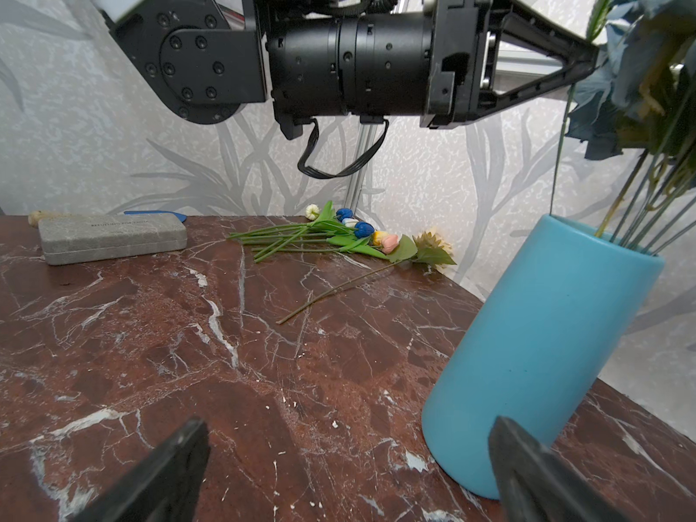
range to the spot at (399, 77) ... 185 mm
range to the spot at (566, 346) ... 193 mm
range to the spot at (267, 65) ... 201 mm
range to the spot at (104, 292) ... 347 mm
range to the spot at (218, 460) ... 226 mm
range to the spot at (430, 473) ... 260 mm
